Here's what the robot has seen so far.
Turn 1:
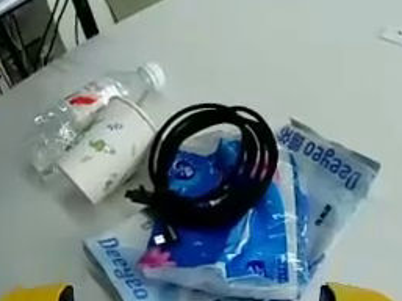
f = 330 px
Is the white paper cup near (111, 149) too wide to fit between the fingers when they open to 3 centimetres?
yes
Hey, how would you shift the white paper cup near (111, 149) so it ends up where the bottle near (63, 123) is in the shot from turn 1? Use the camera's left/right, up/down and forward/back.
left: 6.1 centimetres, then up: 2.4 centimetres, then forward: 4.5 centimetres
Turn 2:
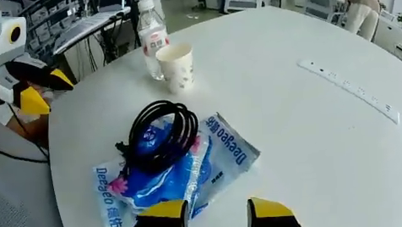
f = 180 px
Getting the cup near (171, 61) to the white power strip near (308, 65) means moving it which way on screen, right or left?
right
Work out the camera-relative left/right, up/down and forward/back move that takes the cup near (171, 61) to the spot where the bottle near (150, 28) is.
left: 5.1 centimetres, then up: 7.8 centimetres, then forward: 1.9 centimetres
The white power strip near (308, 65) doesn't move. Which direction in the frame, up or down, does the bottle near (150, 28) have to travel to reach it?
down
